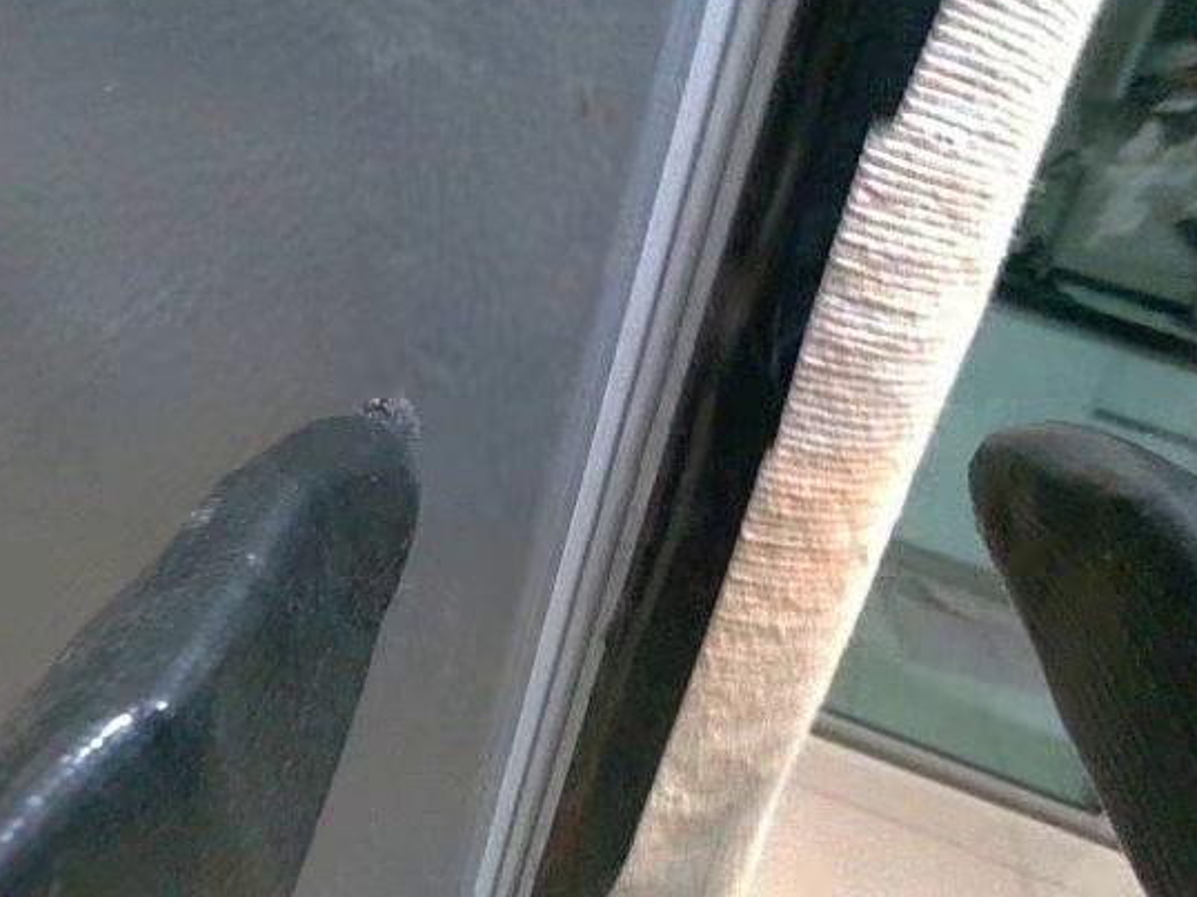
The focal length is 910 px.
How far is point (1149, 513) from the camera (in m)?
0.071
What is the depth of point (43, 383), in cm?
13.1
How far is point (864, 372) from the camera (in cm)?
9.3
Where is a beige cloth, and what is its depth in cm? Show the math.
Position in the image: (942, 174)
Opposite edges: (811, 328), (949, 384)
Span in the image = sqrt((949 - 811)**2 + (384 - 328)**2) = 149 px
True span ~ 1.6 cm
Distance from the camera = focal length * true span / span in the image = 910 * 1.6 / 149 = 9.8 cm
